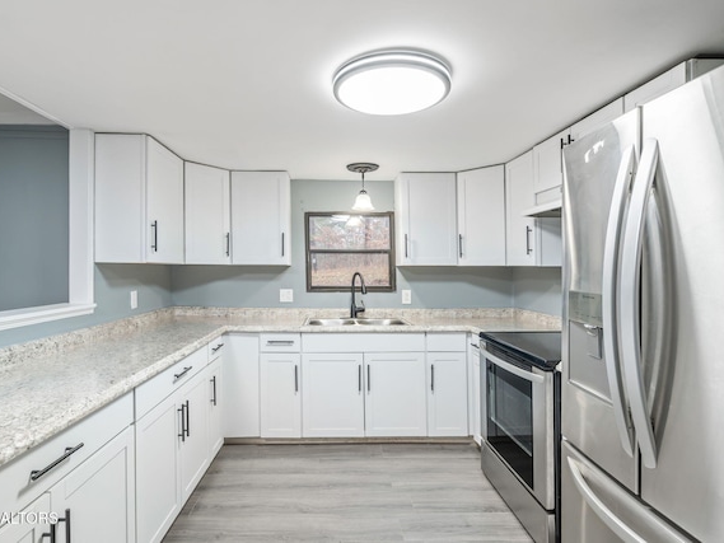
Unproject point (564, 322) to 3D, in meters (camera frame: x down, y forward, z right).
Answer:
(0.19, 1.34, 0.73)

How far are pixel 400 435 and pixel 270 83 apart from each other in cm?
249

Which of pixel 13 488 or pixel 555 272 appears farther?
pixel 555 272

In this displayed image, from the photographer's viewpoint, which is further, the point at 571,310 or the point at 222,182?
the point at 222,182

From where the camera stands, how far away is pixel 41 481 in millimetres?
980

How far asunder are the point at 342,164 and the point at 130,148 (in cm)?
146

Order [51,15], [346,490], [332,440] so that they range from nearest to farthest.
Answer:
[51,15], [346,490], [332,440]

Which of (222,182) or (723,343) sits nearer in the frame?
(723,343)

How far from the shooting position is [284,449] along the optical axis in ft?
8.79

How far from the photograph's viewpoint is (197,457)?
212 cm

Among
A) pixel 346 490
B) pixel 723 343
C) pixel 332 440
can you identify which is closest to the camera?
pixel 723 343

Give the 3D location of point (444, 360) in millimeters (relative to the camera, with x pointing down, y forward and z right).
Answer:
(679, 2766, 626)

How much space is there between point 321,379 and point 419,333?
0.83 meters

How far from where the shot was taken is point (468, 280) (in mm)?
3394

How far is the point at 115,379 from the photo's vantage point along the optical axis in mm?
1396

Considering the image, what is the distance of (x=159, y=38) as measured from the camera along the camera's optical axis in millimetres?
1283

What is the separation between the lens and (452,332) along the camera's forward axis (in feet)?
9.11

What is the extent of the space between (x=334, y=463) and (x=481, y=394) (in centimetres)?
111

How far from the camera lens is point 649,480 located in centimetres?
97

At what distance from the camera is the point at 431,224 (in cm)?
311

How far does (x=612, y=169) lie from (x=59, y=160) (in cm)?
299

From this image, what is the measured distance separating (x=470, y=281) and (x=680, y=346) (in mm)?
2541

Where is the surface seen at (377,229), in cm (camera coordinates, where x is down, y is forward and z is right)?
(-40, 342, 14)
